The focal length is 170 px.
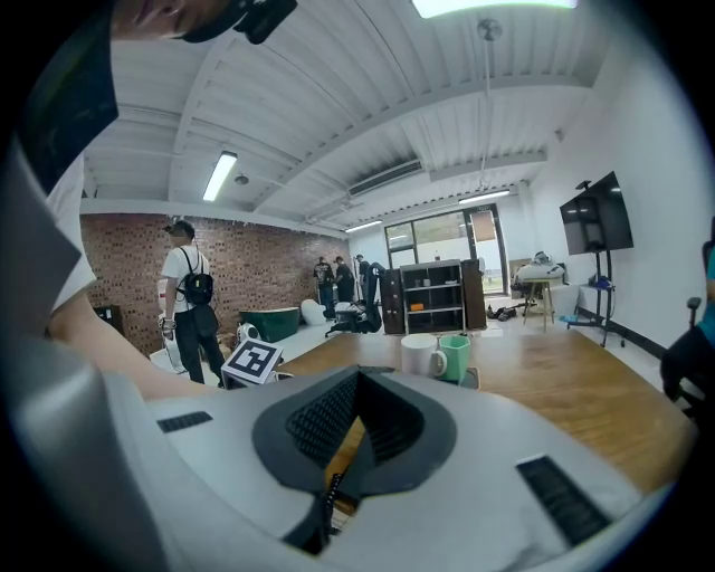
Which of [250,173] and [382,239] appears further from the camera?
[382,239]

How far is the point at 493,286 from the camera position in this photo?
3.843 m

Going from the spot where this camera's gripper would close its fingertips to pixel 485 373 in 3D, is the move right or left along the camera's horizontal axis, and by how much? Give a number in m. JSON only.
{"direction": "right", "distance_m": 0.332}

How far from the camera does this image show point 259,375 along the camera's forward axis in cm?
18.1

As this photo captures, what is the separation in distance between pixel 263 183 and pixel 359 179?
181.7 centimetres

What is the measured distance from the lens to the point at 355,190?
115.30 inches

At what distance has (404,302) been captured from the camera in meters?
2.066

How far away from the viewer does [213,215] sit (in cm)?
251.6

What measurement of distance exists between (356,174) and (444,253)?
128.22 inches

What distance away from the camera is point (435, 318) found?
92.02 inches

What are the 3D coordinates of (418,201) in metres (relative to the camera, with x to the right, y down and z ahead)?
(1.690, -2.241, 4.266)

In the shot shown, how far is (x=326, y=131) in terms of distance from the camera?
172.7 cm

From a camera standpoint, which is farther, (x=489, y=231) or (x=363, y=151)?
(x=489, y=231)

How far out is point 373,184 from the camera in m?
2.726

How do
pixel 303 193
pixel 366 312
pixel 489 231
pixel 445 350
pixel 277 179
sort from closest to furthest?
pixel 445 350, pixel 366 312, pixel 277 179, pixel 303 193, pixel 489 231

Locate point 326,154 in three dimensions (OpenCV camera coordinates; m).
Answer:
(-0.410, -1.716, 1.930)

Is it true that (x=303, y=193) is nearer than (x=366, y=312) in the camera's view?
No

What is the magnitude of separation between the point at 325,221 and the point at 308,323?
2.861 meters

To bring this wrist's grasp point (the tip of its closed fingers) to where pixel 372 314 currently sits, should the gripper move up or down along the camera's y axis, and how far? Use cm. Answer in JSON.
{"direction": "down", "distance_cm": 31.7}

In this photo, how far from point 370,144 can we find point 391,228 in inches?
127.16

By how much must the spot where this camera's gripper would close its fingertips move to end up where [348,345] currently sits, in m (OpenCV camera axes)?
(-0.030, 0.200, 0.542)

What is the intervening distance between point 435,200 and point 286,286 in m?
4.548

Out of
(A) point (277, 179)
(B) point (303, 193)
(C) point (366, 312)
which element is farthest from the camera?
(B) point (303, 193)

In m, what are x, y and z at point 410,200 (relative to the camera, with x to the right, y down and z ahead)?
(1.430, -2.204, 4.165)

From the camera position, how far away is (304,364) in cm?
52.1

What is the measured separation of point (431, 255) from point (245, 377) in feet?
17.132

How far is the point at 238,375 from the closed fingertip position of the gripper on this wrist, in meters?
0.170
